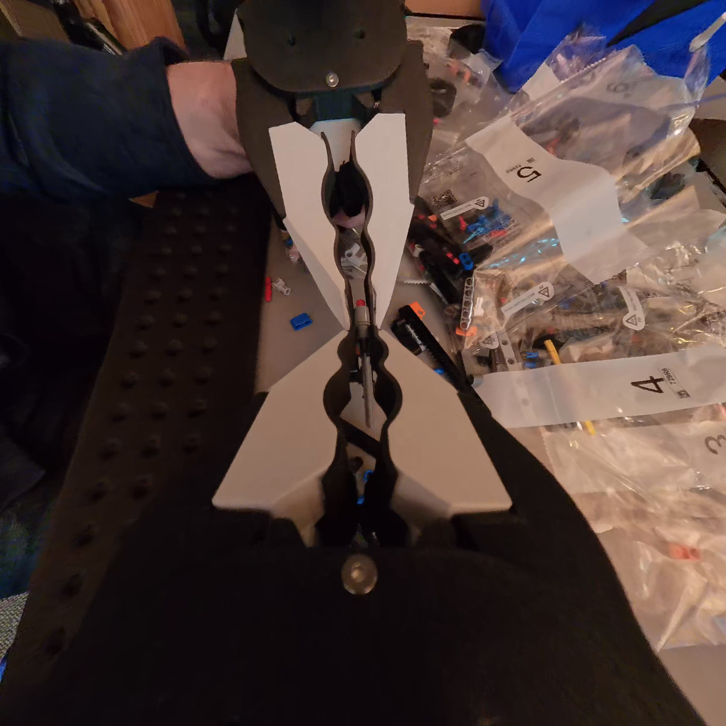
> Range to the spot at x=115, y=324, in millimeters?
That's 212 millimeters.
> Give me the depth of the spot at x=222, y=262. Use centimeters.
Its depth is about 24 centimeters.
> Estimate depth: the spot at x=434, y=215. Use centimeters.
It's 26 centimeters away.
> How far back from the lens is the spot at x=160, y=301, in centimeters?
Close to 22 centimeters.
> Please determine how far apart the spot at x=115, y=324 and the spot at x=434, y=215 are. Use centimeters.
~26 centimeters
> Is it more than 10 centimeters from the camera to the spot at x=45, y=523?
yep
